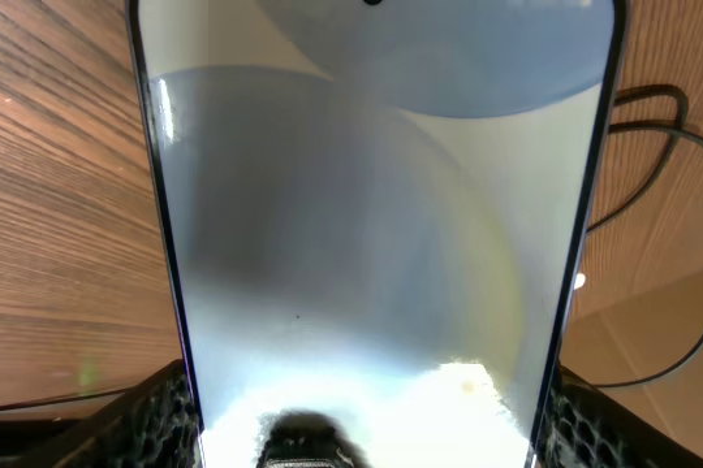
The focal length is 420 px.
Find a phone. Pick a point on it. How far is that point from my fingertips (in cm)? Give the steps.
Where the fingertips would meet: pixel (372, 384), depth ~ 9.5 cm
Phone: pixel (376, 130), depth ~ 6.8 cm
Forward = object depth - fingertip depth = 6.8 - 9.5 = -2.7 cm
Right of the fingertips ~ 0.1 cm
Down from the fingertips ~ -5.0 cm
Distance = sqrt(forward**2 + right**2 + down**2) = sqrt((-2.7)**2 + 0.1**2 + (-5.0)**2) = 5.7 cm
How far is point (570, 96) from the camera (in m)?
0.063
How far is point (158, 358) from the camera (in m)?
0.332
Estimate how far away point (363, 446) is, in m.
0.092
